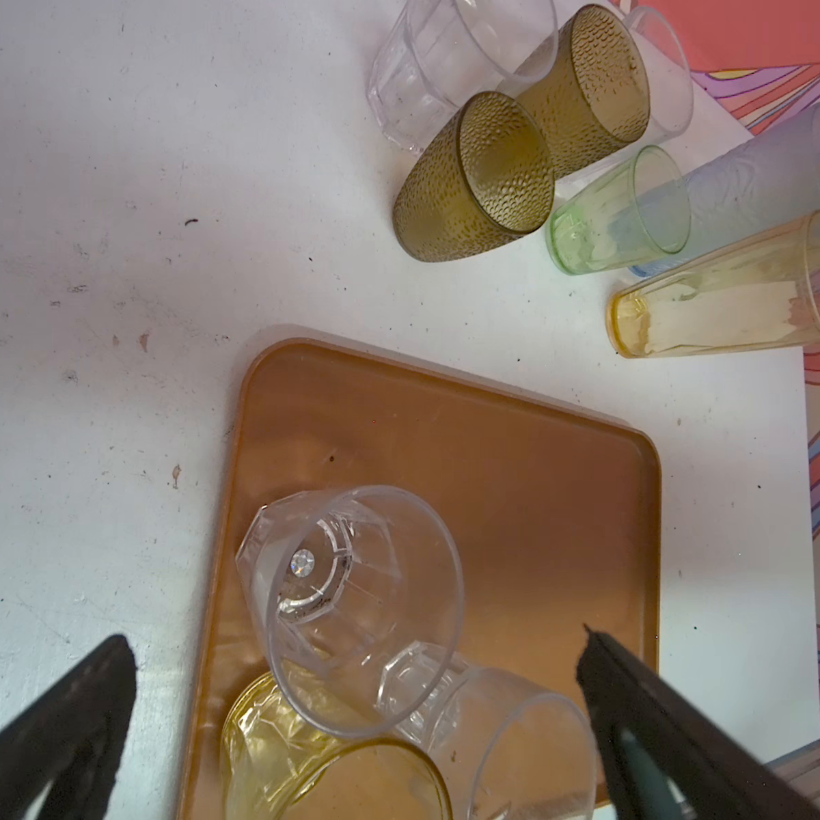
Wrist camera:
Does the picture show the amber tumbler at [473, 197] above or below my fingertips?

Above

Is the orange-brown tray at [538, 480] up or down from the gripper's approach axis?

Down

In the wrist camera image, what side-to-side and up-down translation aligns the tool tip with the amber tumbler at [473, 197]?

6.4 cm right and 6.9 cm up

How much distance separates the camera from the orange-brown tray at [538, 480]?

34.8 cm

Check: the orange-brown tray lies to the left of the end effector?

No

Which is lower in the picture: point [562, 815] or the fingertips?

Point [562, 815]

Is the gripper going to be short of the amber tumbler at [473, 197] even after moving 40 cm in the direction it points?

No

